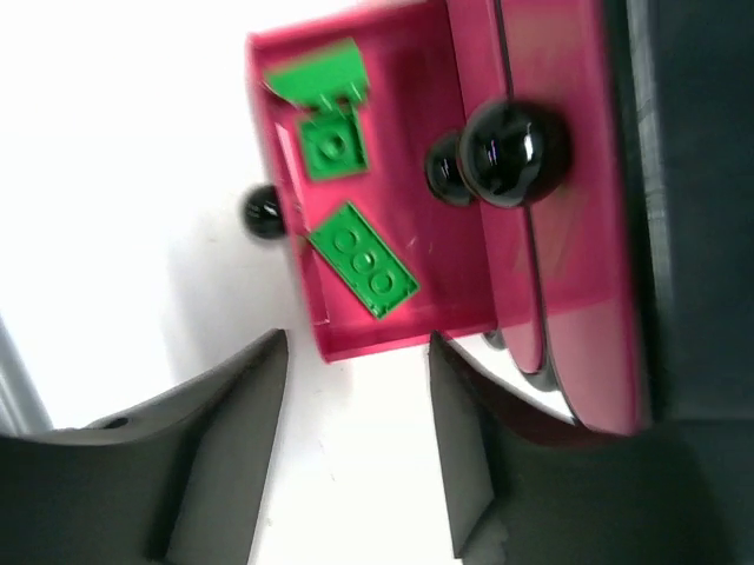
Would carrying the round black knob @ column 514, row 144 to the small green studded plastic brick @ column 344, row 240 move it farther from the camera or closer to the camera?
farther
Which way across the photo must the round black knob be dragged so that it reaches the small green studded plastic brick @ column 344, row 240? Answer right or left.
left
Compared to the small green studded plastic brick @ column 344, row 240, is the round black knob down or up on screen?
up
